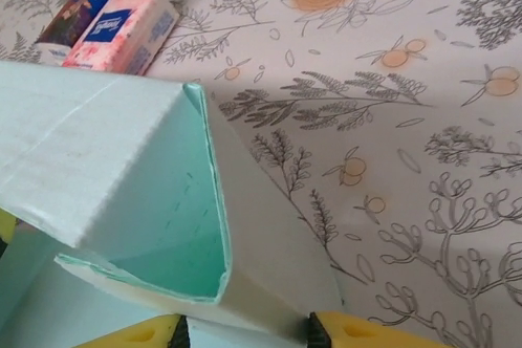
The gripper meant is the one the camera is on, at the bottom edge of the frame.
Give the distance from the end effector fingertips to the paper box at <121, 165>. Answer: Approx. 48 mm
